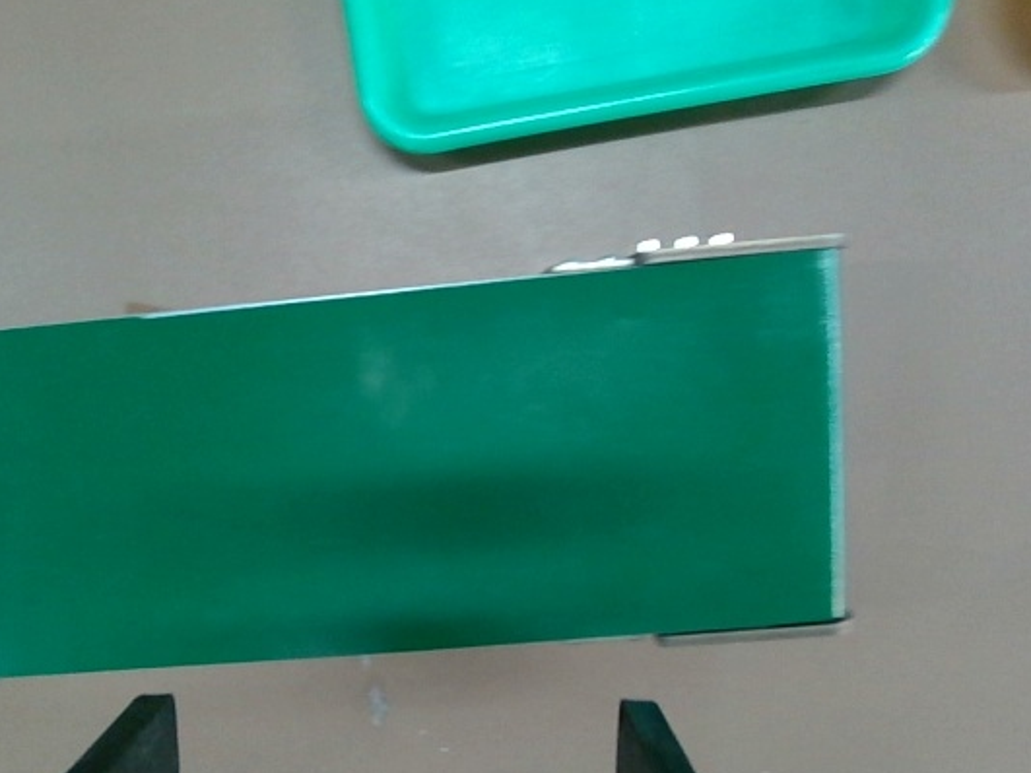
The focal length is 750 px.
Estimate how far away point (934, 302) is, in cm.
35.1
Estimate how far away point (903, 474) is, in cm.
36.4
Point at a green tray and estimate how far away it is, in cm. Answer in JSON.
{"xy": [484, 59], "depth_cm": 34.5}
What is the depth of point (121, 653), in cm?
32.0
